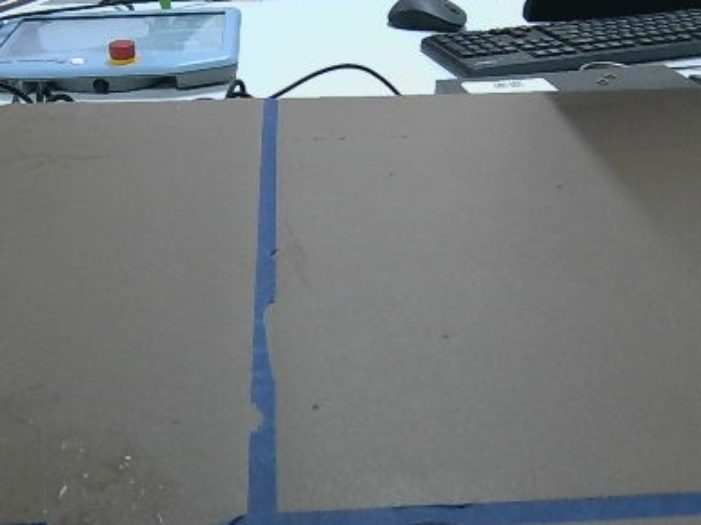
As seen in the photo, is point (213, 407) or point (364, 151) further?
point (364, 151)

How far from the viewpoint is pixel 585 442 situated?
322mm

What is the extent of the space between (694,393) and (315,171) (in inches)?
10.14

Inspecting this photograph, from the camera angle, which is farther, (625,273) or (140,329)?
(625,273)

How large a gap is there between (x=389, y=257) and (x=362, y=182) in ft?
0.284

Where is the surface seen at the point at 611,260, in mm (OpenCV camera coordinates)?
(133, -1, 434)

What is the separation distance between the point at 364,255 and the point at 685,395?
16.6 centimetres

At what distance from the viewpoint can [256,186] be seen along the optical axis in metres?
0.499

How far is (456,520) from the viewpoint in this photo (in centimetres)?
28.9

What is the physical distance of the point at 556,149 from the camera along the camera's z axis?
0.549 m

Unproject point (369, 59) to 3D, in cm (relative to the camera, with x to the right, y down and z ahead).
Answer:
(2.3, -24.8, 101.5)

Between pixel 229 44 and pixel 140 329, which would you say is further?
pixel 229 44

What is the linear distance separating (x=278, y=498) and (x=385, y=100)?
15.11 inches

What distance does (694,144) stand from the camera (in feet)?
1.829

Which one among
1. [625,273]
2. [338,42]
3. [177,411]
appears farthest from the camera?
[338,42]

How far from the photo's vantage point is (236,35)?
0.989 m

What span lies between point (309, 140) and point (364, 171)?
5.9 centimetres

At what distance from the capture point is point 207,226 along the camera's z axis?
1.500ft

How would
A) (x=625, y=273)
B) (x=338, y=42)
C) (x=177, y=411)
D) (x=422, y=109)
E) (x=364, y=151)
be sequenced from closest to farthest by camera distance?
1. (x=177, y=411)
2. (x=625, y=273)
3. (x=364, y=151)
4. (x=422, y=109)
5. (x=338, y=42)

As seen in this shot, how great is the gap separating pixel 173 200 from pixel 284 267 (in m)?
0.099

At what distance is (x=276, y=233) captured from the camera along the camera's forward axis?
453 mm

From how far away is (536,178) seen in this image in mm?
513

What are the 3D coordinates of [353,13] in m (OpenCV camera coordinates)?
(0.004, -0.355, 1.187)
